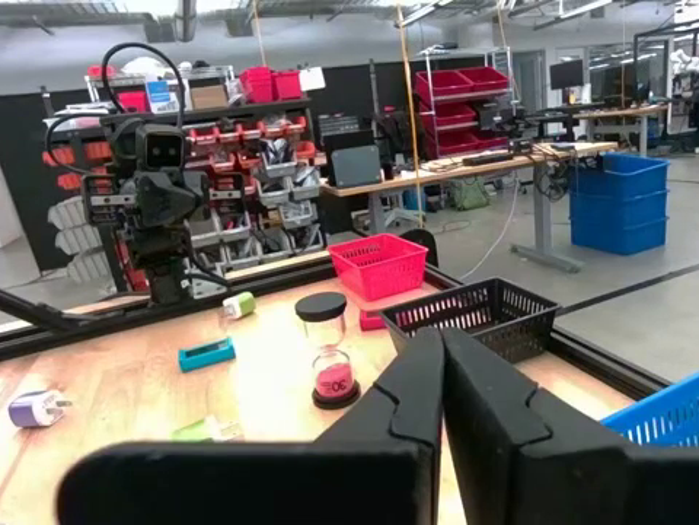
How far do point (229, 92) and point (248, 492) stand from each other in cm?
234.0

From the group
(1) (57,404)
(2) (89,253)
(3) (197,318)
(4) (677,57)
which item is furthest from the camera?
(4) (677,57)

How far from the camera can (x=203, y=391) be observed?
0.503m

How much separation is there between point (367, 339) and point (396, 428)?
1.638 ft

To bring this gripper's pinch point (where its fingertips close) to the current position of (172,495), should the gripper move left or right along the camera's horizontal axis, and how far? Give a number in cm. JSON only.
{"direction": "left", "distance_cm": 3.4}

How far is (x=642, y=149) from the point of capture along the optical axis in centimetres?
450.8

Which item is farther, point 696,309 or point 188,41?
point 188,41

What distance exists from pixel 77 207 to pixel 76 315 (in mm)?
1922

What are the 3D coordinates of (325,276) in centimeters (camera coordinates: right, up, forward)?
(-3.8, -2.3, 78.6)

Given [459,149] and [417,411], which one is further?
[459,149]

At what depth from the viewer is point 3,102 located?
3.259 meters

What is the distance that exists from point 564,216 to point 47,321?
3.547 metres

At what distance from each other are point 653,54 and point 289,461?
583.6cm

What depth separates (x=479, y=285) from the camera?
521 mm

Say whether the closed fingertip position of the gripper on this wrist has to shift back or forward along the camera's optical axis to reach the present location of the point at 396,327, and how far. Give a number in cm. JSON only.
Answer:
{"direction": "forward", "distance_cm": 35.1}

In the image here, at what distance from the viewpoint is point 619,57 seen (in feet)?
14.763

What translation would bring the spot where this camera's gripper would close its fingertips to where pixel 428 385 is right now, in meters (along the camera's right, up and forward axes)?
(-0.008, -0.001, -0.034)

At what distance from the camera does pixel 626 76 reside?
4535 mm

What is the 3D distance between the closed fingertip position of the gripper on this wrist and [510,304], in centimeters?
42.9

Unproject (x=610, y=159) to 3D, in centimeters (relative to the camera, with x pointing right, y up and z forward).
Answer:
(160.2, 63.0, 274.8)

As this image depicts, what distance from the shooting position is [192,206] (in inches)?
20.84

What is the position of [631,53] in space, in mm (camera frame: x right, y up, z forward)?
(2864, 2128, 4526)

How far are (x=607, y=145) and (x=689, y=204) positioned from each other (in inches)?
57.63

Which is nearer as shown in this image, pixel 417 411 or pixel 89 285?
pixel 417 411

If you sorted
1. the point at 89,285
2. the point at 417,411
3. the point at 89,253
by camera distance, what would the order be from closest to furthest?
1. the point at 417,411
2. the point at 89,253
3. the point at 89,285

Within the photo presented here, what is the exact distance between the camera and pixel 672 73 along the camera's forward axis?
14.819ft

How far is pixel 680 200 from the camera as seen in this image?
3623 millimetres
